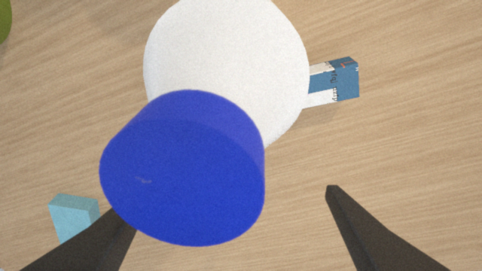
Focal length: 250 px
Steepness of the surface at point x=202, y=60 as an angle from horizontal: 64 deg
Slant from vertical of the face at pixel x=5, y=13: 0 deg
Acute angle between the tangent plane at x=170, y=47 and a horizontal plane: 64 deg
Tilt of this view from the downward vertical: 30 deg
